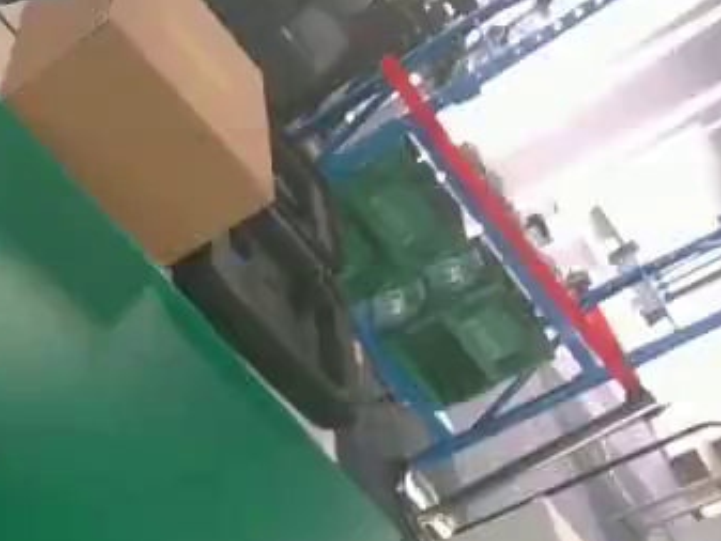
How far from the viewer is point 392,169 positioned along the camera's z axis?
2593 mm

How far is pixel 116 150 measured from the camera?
668mm

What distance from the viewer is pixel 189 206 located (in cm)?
70.6

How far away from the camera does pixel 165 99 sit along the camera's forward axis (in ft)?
2.131
